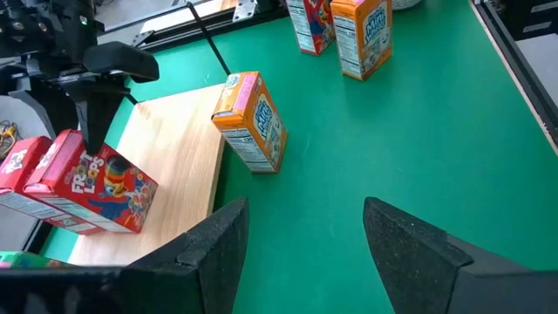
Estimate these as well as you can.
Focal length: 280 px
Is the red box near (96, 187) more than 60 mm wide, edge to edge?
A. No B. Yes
B.
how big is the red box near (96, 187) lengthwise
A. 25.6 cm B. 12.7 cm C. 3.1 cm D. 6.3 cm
B.
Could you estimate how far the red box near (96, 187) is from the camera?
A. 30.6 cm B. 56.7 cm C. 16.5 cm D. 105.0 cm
A.
